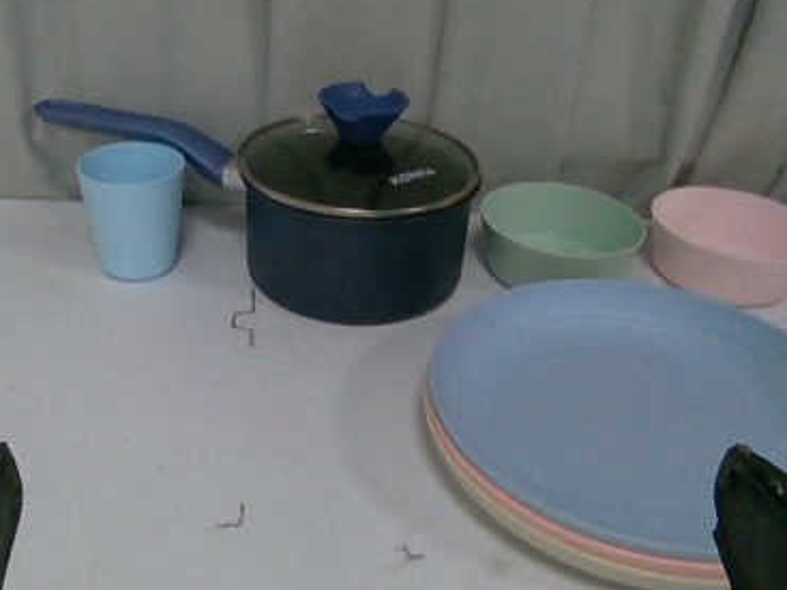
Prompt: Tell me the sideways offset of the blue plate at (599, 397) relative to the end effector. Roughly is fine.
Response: right 18 cm

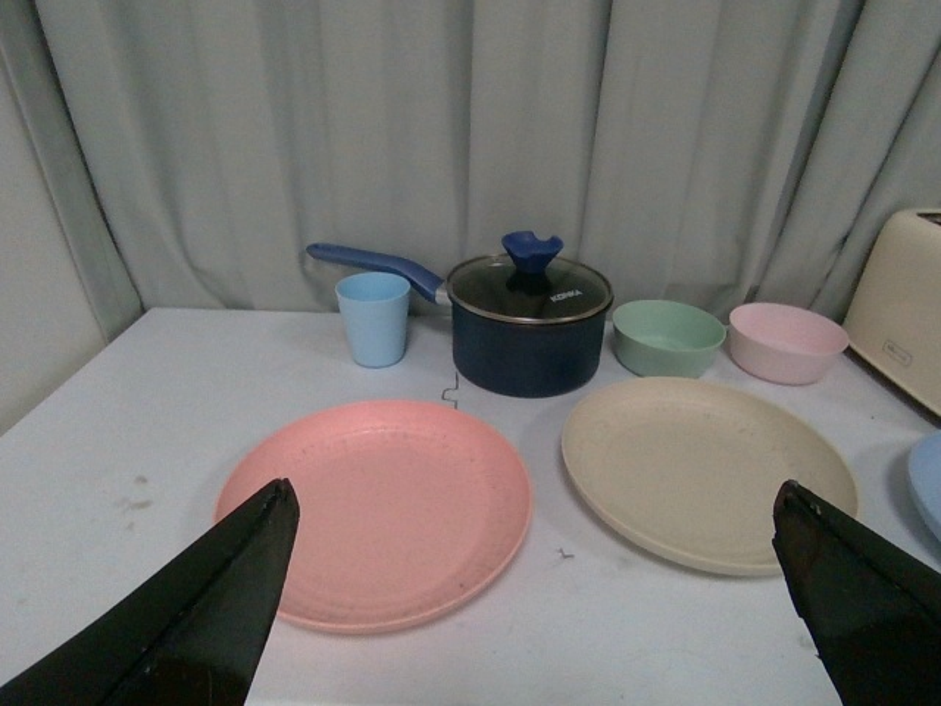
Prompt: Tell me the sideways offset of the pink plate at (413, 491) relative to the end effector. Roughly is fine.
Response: left 5 cm

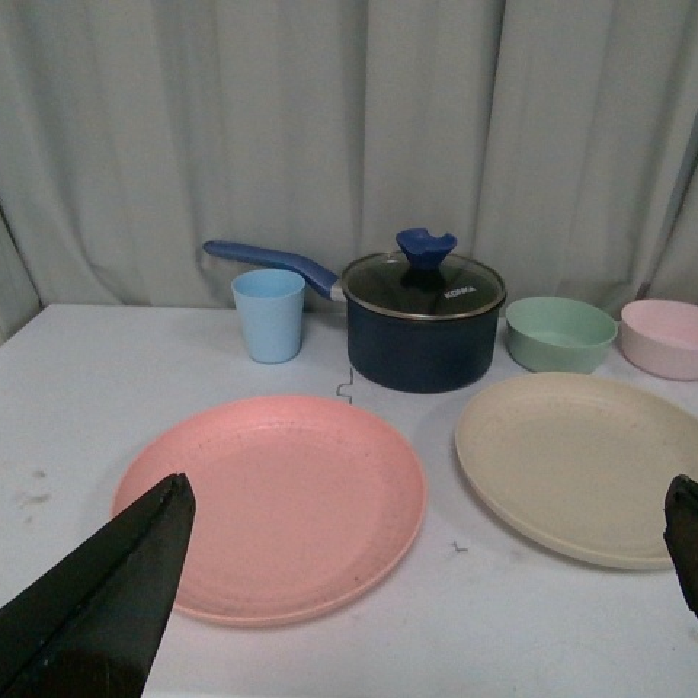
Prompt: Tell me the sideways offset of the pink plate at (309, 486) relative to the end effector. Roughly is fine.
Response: left 5 cm

